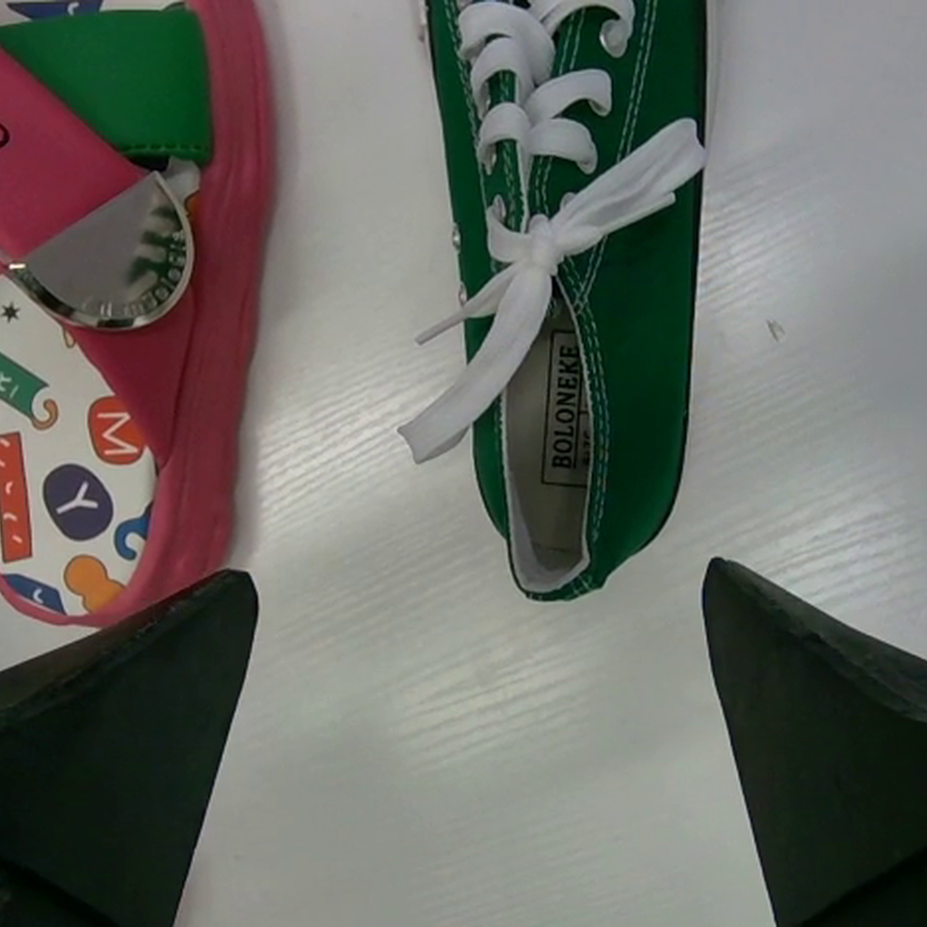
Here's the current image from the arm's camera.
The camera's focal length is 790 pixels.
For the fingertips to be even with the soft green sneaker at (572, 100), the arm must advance 0.117m.
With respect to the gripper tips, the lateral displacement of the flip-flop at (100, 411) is 0.127m to the left.
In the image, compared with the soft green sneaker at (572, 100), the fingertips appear lower.
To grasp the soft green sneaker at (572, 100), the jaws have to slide right.
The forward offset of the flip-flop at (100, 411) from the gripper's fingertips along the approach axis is 0.102m.
